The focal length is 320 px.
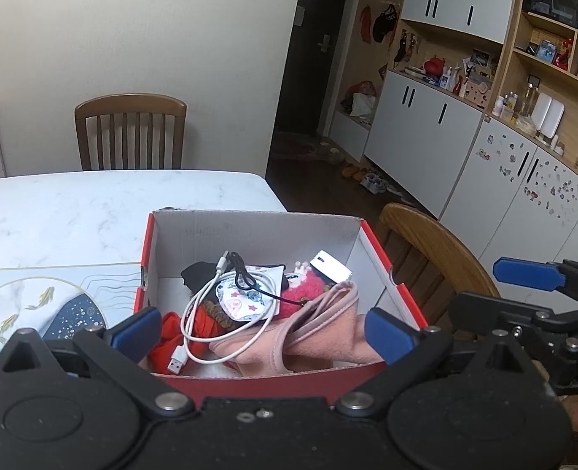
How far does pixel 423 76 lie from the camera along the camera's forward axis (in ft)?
6.87

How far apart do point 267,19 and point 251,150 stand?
61.4cm

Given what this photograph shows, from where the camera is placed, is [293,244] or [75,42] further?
[75,42]

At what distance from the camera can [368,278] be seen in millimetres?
399

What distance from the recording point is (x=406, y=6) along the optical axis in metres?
1.81

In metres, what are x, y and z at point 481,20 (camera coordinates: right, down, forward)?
(1.201, -1.296, 1.307)

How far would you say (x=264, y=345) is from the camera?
0.24m

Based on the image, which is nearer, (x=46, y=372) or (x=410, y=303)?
(x=46, y=372)

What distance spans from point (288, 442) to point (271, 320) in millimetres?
233

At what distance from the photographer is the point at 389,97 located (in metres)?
2.23

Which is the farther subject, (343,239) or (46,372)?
(343,239)

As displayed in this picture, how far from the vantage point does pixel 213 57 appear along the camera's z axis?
109.2 centimetres

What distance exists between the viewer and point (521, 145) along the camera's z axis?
1.29 meters

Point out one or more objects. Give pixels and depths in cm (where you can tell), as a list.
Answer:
- fish-print mat (19, 312): 28.3 cm
- pink cloth (314, 337): 24.4 cm
- patterned face mask (243, 299): 30.3 cm
- red cardboard box (373, 240): 39.4 cm
- white USB cable (205, 308)
- black cable (243, 274)

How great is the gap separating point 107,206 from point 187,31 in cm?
88.7

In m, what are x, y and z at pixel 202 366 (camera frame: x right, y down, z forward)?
(-0.085, 0.131, 0.287)

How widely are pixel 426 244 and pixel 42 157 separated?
1.46m

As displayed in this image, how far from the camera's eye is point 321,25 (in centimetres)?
248.6
